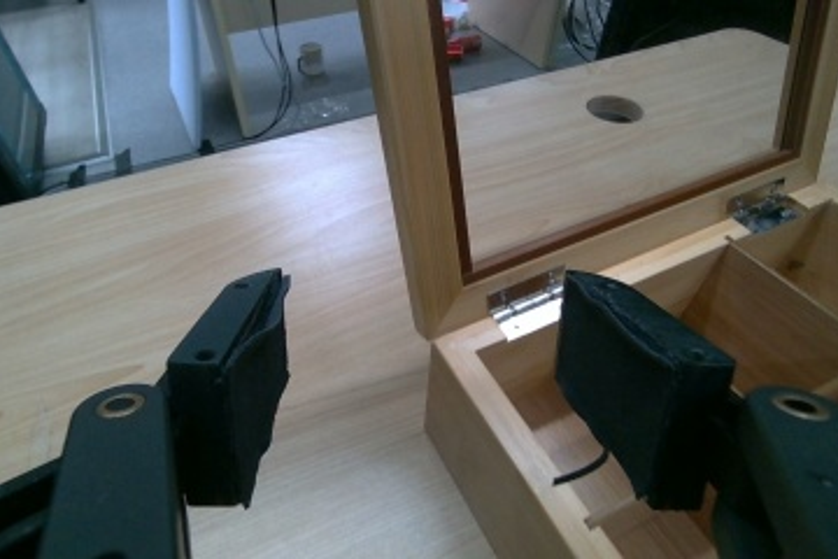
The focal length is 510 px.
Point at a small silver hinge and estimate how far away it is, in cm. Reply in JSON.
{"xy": [524, 306], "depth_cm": 20.7}
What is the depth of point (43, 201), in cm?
38.5
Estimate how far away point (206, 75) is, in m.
1.901
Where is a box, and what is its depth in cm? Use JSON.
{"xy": [676, 227], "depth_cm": 22.9}
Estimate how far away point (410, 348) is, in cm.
28.3
